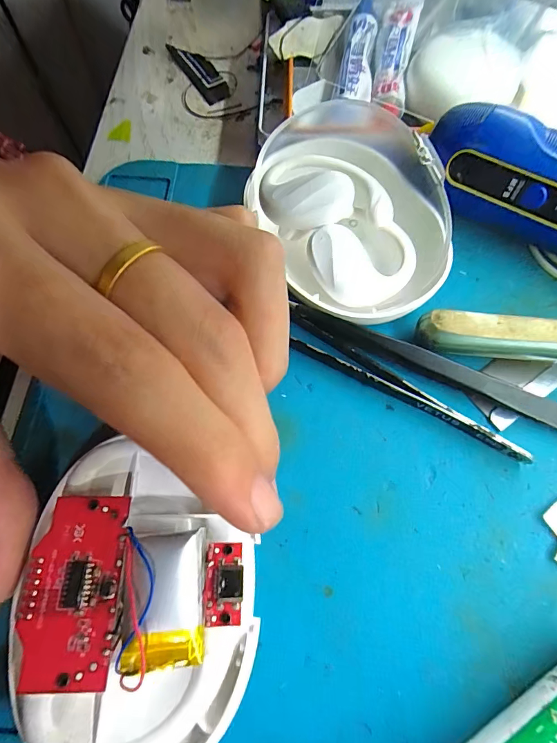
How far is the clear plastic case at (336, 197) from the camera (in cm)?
14.3
